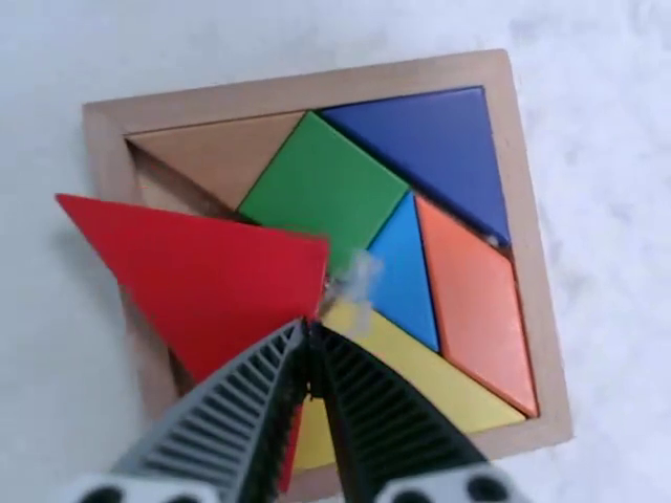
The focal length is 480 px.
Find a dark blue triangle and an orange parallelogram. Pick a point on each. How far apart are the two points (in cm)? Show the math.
Dark blue triangle: at (430, 135), depth ≈ 12.3 cm
Orange parallelogram: at (478, 303), depth ≈ 13.1 cm
Difference in the image plane ≈ 4.7 cm
Depth difference = 13.1 − 12.3 = 0.8 cm
Total distance = √(difference in the image plane² + depth difference²) = √(4.7² + 0.8²) = 4.8 cm
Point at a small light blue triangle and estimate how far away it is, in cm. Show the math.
Position in the image: (404, 272)
Edges: (374, 279), (426, 270)
Apparent size = √((426 − 374)² + (279 − 270)²) = 53 px
Actual size ≈ 1.4 cm
Depth = focal length × actual size / apparent size = 480 × 1.4 / 53 = 12.7 cm
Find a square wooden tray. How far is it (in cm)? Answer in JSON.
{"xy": [105, 125], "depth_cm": 11.6}
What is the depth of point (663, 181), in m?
0.137
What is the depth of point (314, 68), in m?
0.125
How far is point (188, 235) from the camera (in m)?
0.116
